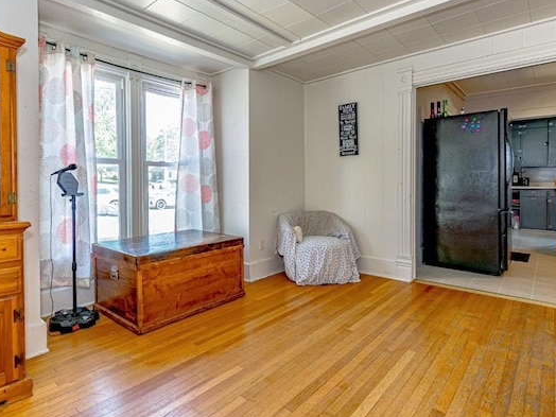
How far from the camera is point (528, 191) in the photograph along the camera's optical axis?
751 cm

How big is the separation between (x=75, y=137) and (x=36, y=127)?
0.70m

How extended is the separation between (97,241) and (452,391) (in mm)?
2994

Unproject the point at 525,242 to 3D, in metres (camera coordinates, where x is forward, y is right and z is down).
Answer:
(6.38, 4.40, 0.61)

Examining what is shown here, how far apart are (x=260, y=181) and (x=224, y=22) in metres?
1.73

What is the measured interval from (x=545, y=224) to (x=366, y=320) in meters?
6.60

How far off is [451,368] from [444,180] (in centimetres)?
284

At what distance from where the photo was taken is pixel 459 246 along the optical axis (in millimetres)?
4366

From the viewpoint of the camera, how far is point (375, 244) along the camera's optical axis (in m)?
4.23

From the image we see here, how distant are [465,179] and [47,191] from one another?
4415mm

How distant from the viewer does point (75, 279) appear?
2.72 m

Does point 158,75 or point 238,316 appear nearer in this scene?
point 238,316

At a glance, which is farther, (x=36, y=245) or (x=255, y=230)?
(x=255, y=230)

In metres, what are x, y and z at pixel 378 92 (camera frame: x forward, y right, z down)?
(4.13, 1.17, -1.35)

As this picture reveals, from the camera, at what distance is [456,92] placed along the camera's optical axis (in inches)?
245

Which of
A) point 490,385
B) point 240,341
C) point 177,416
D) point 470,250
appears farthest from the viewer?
point 470,250

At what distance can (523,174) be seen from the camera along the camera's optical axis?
7834mm

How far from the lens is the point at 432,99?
498 cm

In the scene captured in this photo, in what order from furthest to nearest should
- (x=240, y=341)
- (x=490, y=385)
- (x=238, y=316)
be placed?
(x=238, y=316), (x=240, y=341), (x=490, y=385)

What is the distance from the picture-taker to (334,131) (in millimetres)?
4514

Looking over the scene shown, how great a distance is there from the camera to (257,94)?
4.03m

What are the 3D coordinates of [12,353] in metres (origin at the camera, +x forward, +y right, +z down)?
(1.68, -1.36, 0.75)

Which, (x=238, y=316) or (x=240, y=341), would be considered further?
(x=238, y=316)
